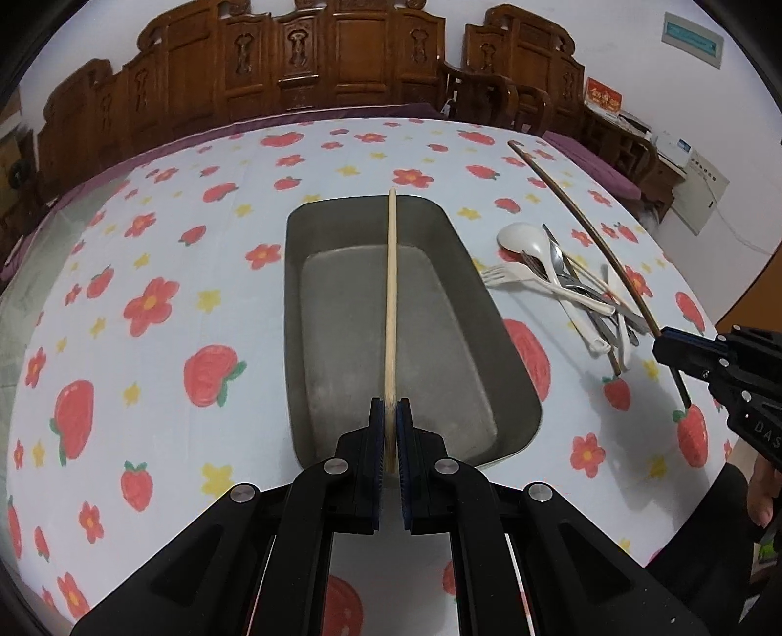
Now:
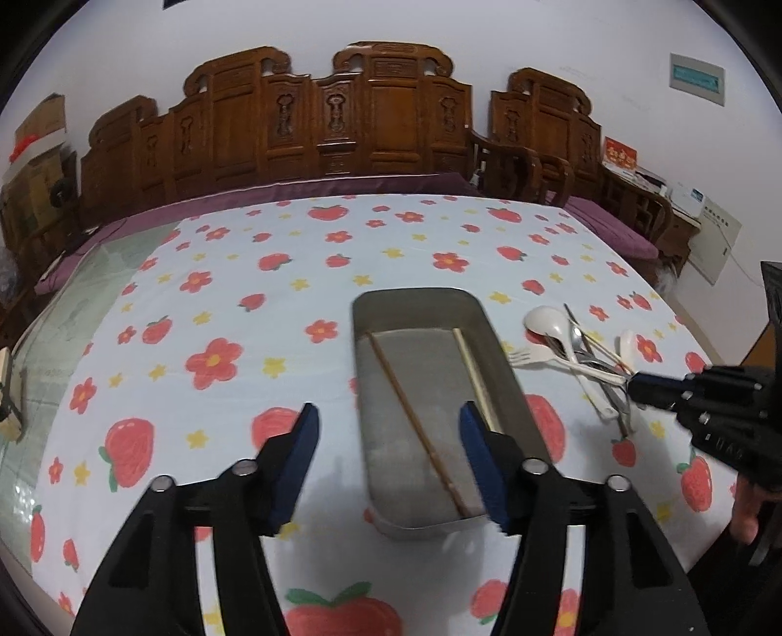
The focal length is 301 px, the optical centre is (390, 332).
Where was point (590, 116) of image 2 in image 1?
[573, 56]
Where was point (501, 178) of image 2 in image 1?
[474, 106]
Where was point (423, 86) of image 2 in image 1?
[392, 18]
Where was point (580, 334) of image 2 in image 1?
[562, 256]
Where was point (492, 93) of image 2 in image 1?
[467, 26]
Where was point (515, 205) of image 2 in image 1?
[488, 129]
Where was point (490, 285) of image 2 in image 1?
[458, 202]
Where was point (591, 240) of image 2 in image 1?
[571, 168]
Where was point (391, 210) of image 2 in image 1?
[350, 132]
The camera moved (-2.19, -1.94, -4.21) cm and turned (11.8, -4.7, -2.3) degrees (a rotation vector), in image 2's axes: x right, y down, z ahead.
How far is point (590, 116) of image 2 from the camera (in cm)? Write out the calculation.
In image 1: (573, 56)
Lens distortion: too large to triangulate
Depth ~ 103.2 cm
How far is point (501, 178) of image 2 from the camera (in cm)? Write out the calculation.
In image 1: (474, 106)
Lens distortion: too large to triangulate
Depth ~ 88.8 cm
